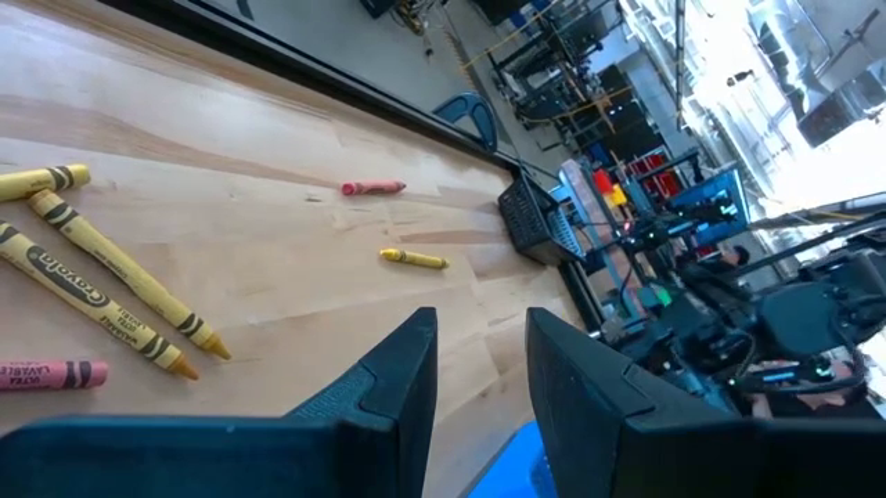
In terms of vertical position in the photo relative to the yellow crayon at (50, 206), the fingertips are further down.
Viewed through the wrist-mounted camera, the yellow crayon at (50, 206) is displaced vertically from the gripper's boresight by 0.015 m up.
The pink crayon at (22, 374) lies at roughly 0.136 m from the camera.
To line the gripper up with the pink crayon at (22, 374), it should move 0.140 m left and 0.026 m down.
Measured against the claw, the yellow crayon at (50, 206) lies left.
